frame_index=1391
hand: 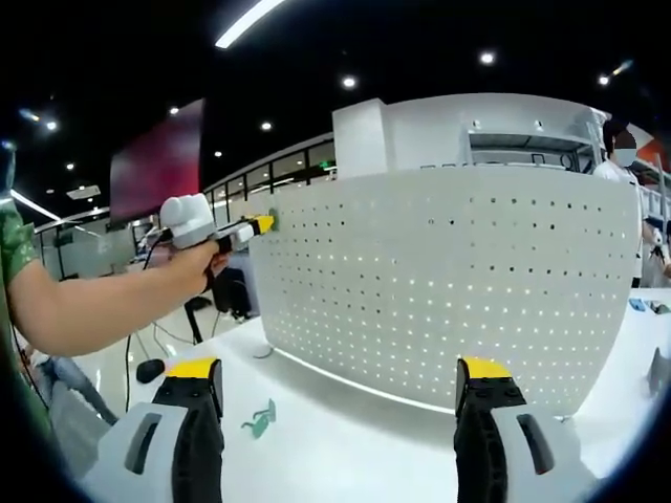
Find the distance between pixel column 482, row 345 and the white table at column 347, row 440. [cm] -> roughly 24.1 cm
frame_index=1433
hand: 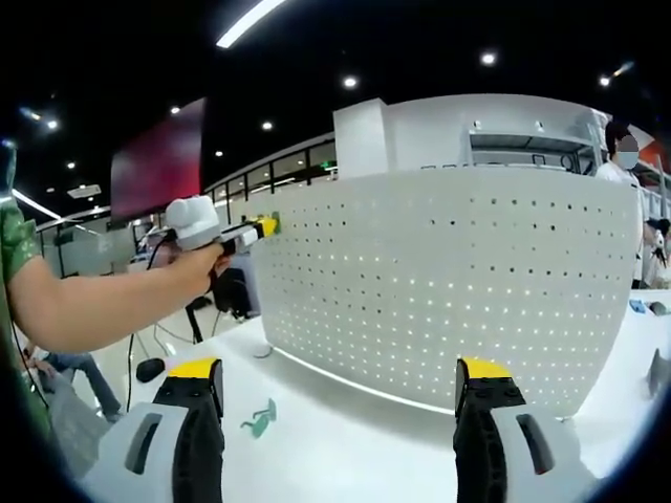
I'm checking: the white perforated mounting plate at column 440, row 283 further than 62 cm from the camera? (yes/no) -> no
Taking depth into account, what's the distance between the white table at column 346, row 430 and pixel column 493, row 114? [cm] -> roughly 303.0 cm
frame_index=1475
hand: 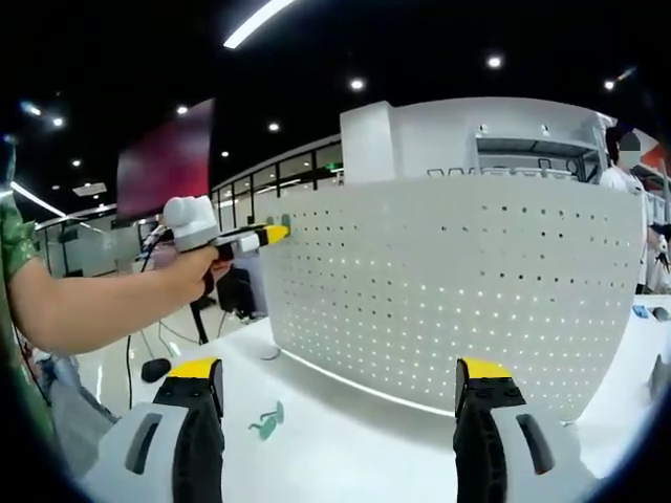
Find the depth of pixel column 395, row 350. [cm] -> roughly 32.0 cm
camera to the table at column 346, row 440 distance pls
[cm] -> roughly 25.9 cm
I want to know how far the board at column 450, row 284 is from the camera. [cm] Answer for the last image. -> roughly 25.4 cm
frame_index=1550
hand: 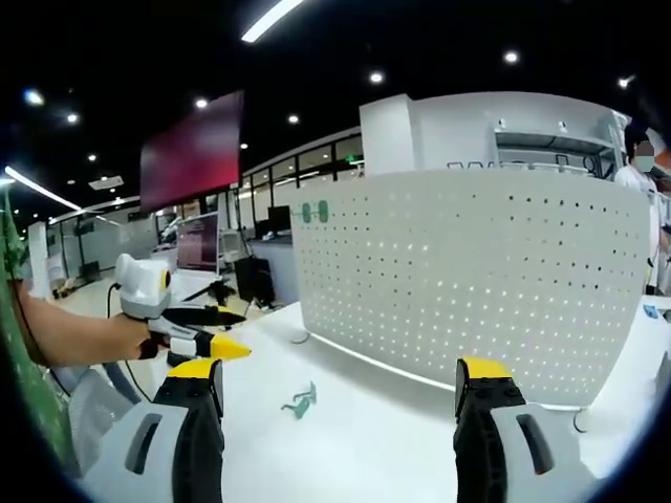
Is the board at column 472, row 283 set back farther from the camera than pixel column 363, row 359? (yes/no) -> no
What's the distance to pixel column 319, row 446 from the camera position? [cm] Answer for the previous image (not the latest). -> roughly 24.7 cm
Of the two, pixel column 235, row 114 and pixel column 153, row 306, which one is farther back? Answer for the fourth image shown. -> pixel column 235, row 114
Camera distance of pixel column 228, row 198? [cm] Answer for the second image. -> roughly 512.8 cm
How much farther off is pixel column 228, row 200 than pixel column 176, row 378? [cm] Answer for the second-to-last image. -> roughly 512.4 cm
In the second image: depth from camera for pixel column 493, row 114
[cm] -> roughly 170.5 cm
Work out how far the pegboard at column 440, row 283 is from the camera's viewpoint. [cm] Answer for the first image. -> roughly 25.5 cm
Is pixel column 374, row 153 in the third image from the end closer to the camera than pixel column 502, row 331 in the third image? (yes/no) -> no
